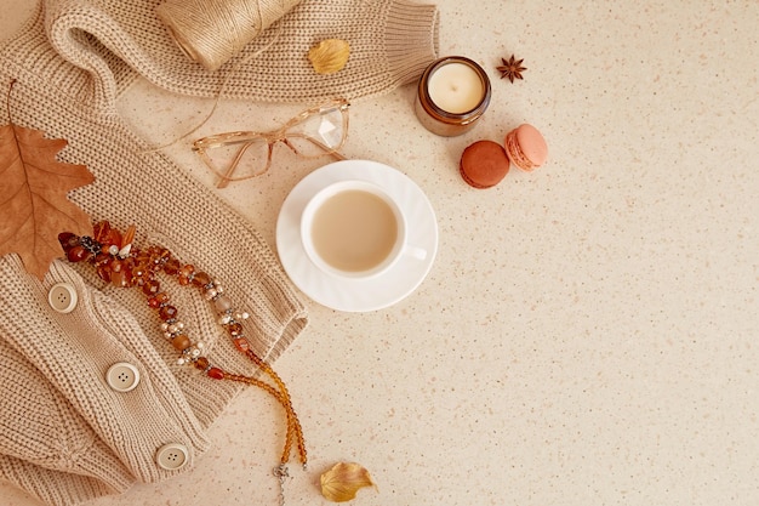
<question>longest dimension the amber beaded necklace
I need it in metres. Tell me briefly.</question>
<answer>Somewhere around 0.273 m.</answer>
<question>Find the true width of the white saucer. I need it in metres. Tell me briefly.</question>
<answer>About 0.144 m.</answer>
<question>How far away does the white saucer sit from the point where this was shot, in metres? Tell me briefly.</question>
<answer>It's 0.834 m away.</answer>
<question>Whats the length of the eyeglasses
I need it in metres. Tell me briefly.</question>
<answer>Roughly 0.136 m at its longest.</answer>
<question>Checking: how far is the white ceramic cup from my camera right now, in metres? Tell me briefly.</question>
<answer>Depth: 0.826 m.</answer>
